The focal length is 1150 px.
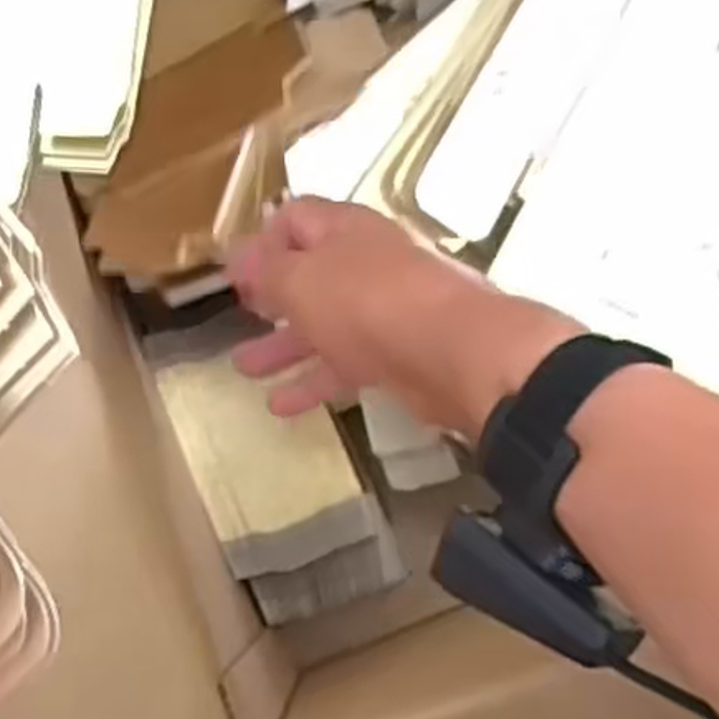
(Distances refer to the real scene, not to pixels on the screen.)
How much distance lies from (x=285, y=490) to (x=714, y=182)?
0.829 feet

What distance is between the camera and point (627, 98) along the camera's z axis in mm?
545

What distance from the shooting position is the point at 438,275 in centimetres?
40.1

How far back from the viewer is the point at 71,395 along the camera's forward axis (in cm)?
42.5

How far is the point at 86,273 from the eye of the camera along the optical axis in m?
0.527

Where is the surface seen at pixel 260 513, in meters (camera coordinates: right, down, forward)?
(-0.052, 0.081, 0.595)

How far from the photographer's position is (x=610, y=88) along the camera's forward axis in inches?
21.49

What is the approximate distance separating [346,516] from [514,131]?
0.208 m

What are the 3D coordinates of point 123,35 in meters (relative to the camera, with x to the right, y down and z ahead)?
(-0.091, -0.124, 0.446)

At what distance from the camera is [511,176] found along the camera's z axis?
1.822 ft

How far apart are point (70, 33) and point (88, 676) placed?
0.798 feet

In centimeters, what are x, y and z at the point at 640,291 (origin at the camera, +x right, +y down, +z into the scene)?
(12.8, -3.0, 54.5)

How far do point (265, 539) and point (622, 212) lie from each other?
23.9 cm

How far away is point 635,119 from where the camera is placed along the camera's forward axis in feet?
1.785

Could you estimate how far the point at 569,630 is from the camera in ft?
1.206

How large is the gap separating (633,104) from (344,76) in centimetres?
14.1

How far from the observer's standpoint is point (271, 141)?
54.1cm
